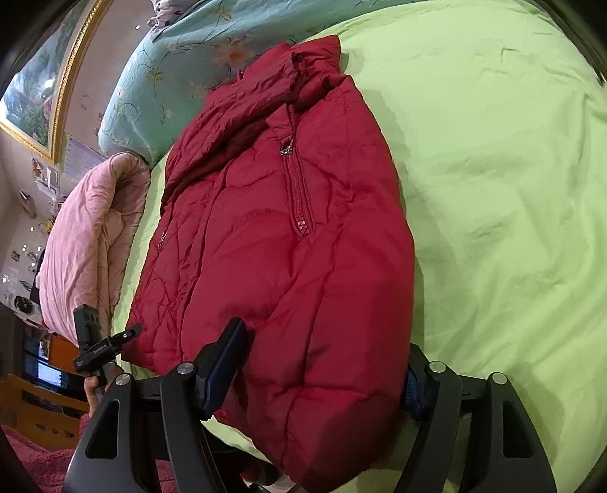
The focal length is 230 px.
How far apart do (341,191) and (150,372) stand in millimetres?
384

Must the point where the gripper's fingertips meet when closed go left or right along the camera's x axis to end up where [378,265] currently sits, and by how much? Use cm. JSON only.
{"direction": "right", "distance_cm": 2.8}

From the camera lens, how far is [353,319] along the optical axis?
8.4cm

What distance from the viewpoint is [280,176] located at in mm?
200

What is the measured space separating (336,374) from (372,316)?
0.082 feet

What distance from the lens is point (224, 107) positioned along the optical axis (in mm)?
300

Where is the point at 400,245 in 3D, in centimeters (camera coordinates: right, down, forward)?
(4.1, -0.7, 9.8)

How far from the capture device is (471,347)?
3.44 inches

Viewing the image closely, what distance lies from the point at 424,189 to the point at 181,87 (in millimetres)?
670

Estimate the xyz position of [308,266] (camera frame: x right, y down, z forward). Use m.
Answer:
(0.001, 0.003, 0.118)

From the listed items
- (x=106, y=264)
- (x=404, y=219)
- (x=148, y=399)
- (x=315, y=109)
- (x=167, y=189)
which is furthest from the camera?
(x=106, y=264)

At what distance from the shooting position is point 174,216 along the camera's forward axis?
0.36m

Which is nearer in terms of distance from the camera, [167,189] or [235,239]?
[235,239]

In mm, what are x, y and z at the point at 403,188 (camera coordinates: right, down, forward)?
(65, -48, 145)

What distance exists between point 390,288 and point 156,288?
34.1 centimetres

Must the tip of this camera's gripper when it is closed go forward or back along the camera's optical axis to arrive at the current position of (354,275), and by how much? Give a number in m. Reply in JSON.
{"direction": "back", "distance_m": 0.035}

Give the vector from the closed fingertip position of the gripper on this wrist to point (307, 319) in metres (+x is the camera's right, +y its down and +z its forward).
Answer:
(-0.001, -0.012, -0.035)

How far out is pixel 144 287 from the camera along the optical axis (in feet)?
1.14

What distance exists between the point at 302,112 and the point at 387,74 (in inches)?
4.89

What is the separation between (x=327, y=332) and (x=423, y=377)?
0.04 metres

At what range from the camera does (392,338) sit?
3.14 inches

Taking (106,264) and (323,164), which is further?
(106,264)

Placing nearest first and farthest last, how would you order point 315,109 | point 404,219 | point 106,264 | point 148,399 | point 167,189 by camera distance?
1. point 148,399
2. point 404,219
3. point 315,109
4. point 167,189
5. point 106,264

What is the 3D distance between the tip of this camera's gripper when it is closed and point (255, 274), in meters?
0.04

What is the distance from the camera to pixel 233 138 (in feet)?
0.96

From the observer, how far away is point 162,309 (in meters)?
0.27

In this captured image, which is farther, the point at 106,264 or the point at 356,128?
the point at 106,264
